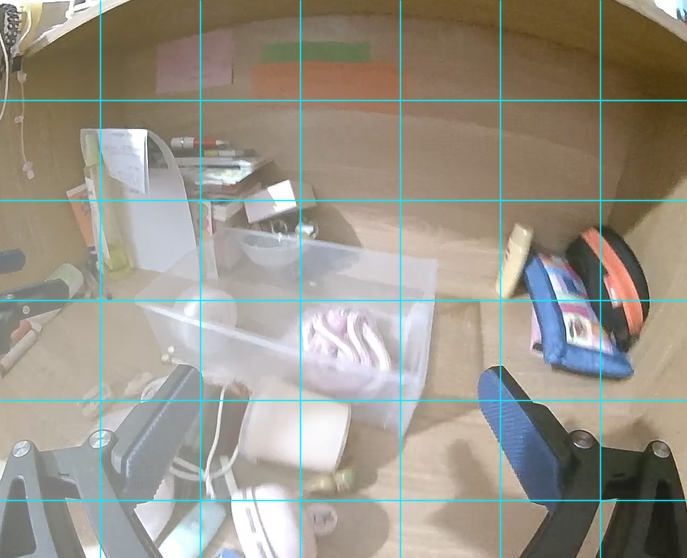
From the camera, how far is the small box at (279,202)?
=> Roughly 0.386 metres.
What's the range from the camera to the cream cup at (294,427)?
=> Roughly 0.192 metres.
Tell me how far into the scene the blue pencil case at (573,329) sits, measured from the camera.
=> Roughly 0.268 metres.
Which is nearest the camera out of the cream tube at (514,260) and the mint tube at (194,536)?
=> The mint tube.
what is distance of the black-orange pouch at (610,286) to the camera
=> Roughly 0.258 metres.
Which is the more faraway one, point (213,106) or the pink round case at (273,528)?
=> Point (213,106).
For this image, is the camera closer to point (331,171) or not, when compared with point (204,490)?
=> No.
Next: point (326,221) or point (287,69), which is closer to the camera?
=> Point (287,69).
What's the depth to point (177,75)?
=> Roughly 0.382 metres.
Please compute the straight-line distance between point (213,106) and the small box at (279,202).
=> Roughly 0.194 metres.
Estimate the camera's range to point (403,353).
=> Roughly 0.316 metres.
